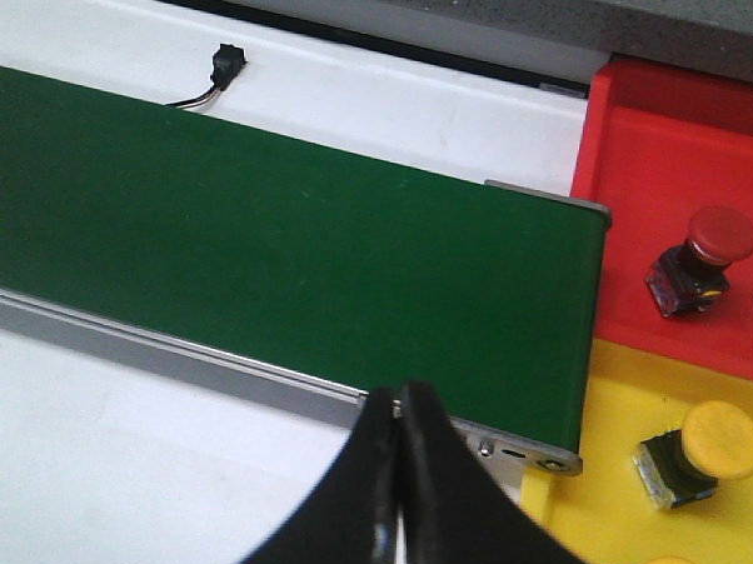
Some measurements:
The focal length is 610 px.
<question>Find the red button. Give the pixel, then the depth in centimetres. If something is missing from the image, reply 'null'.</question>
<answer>x=709, y=253, 35.0 centimeters</answer>
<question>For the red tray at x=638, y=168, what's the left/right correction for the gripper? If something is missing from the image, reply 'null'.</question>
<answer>Right: 18.0 centimeters.</answer>
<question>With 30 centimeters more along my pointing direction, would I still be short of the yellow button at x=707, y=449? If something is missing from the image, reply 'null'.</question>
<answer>No.</answer>
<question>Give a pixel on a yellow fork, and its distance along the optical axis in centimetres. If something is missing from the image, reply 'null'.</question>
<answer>null</answer>
